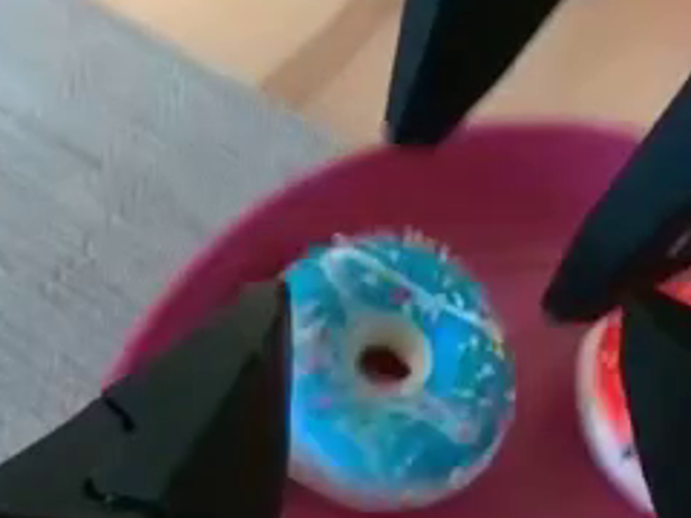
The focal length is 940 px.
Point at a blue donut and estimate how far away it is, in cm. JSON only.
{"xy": [398, 404], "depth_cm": 15.8}
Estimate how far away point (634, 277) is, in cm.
13.1
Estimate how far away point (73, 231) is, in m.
0.20
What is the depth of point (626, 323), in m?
0.10
